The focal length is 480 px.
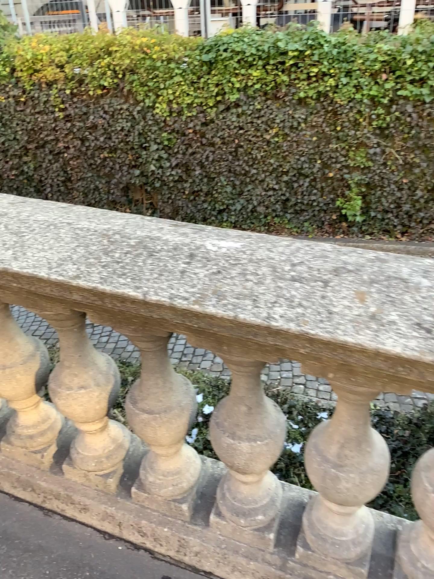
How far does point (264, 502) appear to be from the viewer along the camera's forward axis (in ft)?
4.50

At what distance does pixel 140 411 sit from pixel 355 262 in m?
0.69

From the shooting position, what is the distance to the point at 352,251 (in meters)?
1.00

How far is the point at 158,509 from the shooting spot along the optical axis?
1471 millimetres

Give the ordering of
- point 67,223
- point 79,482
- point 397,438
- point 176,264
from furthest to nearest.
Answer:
point 397,438 → point 79,482 → point 67,223 → point 176,264

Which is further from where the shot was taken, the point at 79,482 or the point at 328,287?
the point at 79,482

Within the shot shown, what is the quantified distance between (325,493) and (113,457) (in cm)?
70

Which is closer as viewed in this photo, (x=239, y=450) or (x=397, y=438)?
(x=239, y=450)

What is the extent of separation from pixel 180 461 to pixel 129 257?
74 cm

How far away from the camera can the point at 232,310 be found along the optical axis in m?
0.86

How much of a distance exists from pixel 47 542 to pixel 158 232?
3.78ft

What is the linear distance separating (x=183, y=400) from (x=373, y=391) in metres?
0.58

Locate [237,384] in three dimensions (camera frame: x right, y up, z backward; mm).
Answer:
(52, -246, -1165)

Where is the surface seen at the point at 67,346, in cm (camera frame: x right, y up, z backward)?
(-41, -18, -134)

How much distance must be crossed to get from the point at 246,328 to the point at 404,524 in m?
0.81

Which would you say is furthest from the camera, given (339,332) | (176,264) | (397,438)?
(397,438)

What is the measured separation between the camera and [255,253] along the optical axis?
100 centimetres

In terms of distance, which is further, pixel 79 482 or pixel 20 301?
pixel 79 482

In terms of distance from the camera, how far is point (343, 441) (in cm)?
111

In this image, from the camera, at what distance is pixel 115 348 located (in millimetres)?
4426

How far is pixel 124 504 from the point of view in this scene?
1511 mm

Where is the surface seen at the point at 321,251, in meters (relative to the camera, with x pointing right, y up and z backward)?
(0.22, 0.07, -1.00)

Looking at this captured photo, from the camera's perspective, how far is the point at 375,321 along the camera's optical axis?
0.81m
